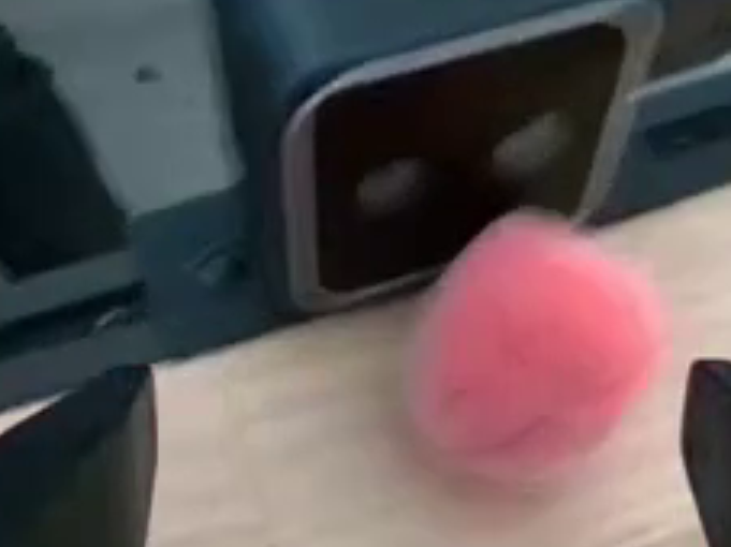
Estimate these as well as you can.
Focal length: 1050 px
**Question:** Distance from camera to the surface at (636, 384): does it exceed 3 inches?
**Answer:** Yes

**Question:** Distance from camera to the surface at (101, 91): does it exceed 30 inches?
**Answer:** Yes

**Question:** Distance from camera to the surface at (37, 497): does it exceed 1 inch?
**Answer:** Yes

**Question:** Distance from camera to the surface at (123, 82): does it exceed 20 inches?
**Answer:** Yes

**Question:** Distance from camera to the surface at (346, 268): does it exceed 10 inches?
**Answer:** No

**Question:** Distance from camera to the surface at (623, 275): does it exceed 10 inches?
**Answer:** No

